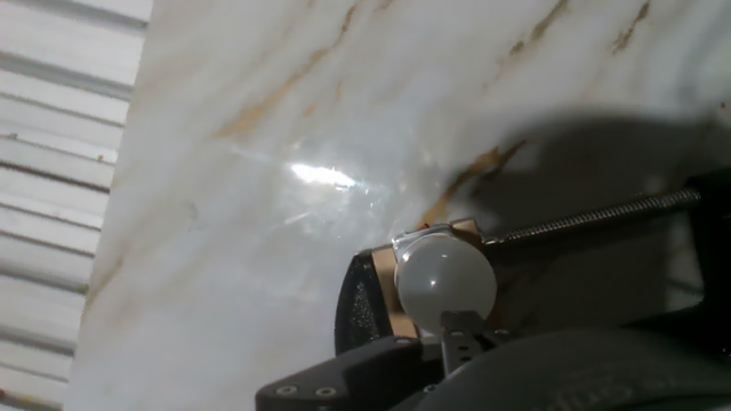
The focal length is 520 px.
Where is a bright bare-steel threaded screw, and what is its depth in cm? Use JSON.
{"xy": [648, 207], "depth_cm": 34.8}
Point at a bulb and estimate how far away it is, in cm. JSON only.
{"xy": [446, 274], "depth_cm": 25.0}
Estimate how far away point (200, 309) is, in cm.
36.4
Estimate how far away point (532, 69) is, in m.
0.356
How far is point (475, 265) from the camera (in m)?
0.251
